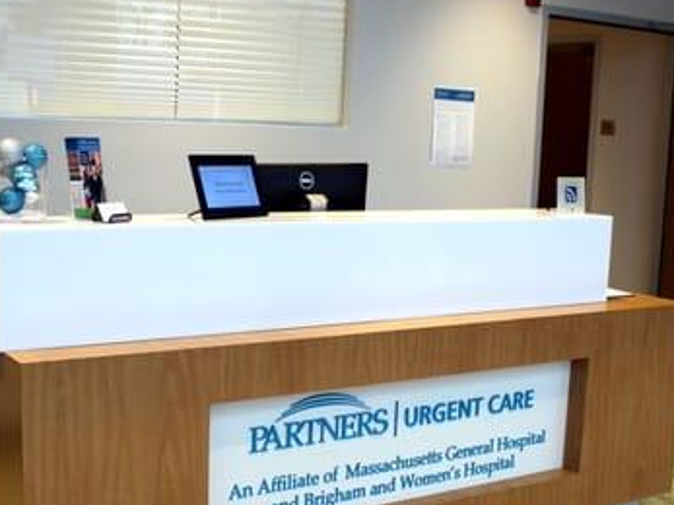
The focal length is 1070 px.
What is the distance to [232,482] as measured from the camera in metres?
2.77

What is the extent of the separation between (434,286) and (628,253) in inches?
157

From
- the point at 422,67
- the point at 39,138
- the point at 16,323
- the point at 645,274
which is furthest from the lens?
the point at 645,274

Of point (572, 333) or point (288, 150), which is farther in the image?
point (288, 150)

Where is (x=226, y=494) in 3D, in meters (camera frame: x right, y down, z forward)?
(-0.29, 0.63, 2.76)

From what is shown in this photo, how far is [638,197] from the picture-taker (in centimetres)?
671

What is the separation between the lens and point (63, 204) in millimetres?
4568

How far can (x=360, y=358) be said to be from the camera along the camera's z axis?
2.87 m

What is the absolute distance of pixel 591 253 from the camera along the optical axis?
11.5 feet

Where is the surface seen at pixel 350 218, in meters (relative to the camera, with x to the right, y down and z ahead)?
(0.04, -0.10, 3.10)

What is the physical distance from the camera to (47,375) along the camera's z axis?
2.41 meters

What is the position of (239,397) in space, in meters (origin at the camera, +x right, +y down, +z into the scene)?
(-0.24, 0.36, 2.68)

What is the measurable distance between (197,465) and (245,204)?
2.36 feet

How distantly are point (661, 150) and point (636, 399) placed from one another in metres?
3.46

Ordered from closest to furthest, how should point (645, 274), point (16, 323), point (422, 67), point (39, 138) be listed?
point (16, 323) → point (39, 138) → point (422, 67) → point (645, 274)

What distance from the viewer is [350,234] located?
292cm

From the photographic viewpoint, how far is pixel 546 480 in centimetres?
335

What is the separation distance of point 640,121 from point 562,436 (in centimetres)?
370

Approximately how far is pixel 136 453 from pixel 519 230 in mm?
1378

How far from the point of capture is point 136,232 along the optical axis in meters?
2.58

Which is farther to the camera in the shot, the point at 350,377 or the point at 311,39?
the point at 311,39

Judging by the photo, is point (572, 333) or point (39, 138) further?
point (39, 138)

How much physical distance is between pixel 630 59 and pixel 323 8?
8.12 feet
